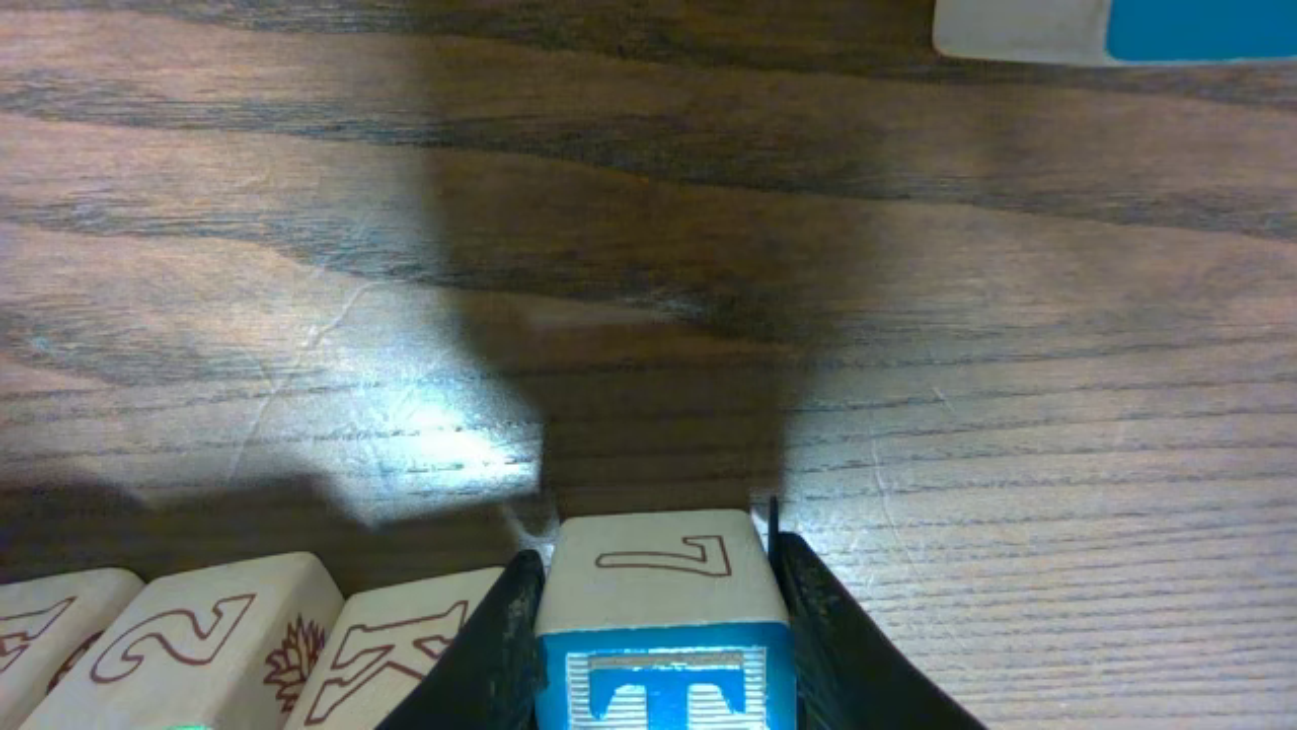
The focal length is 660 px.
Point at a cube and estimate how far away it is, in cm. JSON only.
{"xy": [663, 635], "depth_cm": 7.4}
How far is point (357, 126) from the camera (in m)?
0.077
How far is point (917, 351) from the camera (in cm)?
9.0
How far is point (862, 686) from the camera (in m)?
0.058
